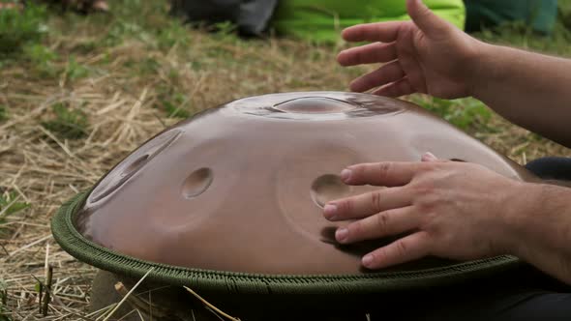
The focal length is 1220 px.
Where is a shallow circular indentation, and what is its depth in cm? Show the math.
Position in the image: (315, 105)
Edges: (274, 105), (356, 106)
Apparent size = sqrt((356 - 274)^2 + (106 - 105)^2) = 82 px
True size ≈ 9.7 cm
Distance from the camera = focal length * true size / apparent size = 1220 * 9.7 / 82 = 144.3 cm
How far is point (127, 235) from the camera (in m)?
1.310
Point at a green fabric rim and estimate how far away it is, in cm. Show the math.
Position in the image: (260, 280)
Edges: (55, 238), (516, 265)
Apparent size = sqrt((516 - 55)^2 + (265 - 238)^2) = 462 px
True size ≈ 46.8 cm
Distance from the camera = focal length * true size / apparent size = 1220 * 46.8 / 462 = 123.6 cm
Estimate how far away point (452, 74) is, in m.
1.575
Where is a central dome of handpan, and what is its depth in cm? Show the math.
Position in the image: (258, 189)
Edges: (57, 227), (518, 165)
Apparent size = sqrt((518 - 57)^2 + (227 - 165)^2) = 465 px
True size ≈ 50.5 cm
Distance from the camera = focal length * true size / apparent size = 1220 * 50.5 / 465 = 132.5 cm
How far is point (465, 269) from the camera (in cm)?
125.4
